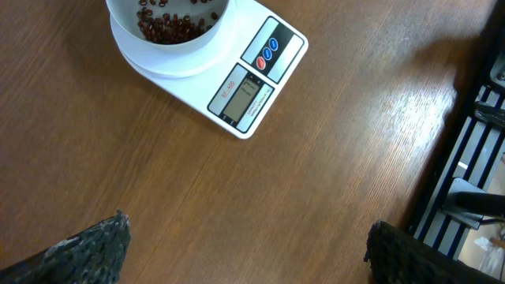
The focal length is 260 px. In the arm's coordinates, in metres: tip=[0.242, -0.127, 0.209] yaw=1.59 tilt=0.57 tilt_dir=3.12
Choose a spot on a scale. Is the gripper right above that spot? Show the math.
Scale: pixel (252, 79)
Going straight down, the gripper lands at: (246, 190)
Gap right in the picture: about 0.006 m
Gap up in the picture: about 0.134 m
Picture right, in the arm's axes = (cos(yaw), sin(yaw)) = (cos(1.59), sin(1.59)) = (-0.019, 1.000)
Picture up, in the arm's axes = (-sin(yaw), cos(yaw)) = (-1.000, -0.019)
Move = gap right * picture right + gap up * picture up = 0.006 * (-0.019, 1.000) + 0.134 * (-1.000, -0.019) = (-0.134, 0.003) m
Goal = tip + move = (0.242, -0.127) + (-0.134, 0.003) = (0.108, -0.124) m
Distance to move = sqrt((-0.134)^2 + 0.003^2) = 0.134 m
Lined up (within 0.02 m)? 0.134 >= 0.02, so no
